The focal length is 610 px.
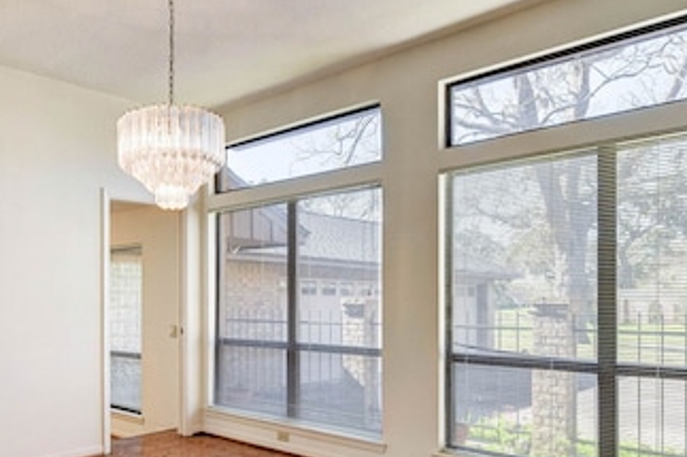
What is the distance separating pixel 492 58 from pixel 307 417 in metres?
3.10

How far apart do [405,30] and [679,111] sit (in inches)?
66.5

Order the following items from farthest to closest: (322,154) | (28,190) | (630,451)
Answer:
1. (322,154)
2. (28,190)
3. (630,451)

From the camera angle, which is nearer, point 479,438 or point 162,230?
point 479,438

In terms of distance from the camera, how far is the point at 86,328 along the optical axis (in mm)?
4798

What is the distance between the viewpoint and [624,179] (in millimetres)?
3919

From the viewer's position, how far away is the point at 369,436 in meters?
4.72

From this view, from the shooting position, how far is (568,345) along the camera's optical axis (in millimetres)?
3985

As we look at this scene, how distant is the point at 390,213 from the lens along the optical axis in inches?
189

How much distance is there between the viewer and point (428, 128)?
4670 mm

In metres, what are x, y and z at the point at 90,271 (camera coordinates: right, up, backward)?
(-2.17, -0.35, -4.89)

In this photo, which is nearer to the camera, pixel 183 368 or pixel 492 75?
pixel 492 75

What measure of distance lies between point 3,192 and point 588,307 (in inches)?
162

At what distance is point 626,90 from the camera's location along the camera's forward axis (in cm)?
402

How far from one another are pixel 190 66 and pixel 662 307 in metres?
3.53

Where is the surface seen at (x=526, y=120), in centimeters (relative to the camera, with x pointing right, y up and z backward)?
(112, 66, -436)

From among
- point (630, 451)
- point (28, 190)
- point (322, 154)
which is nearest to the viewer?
point (630, 451)

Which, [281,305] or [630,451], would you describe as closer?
[630,451]

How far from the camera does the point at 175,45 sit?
14.3ft

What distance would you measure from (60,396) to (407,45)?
12.5 feet

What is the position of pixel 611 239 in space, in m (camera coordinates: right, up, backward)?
(1.49, -0.10, -3.90)

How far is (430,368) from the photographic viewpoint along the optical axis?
14.6 feet

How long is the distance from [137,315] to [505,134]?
4.35 meters
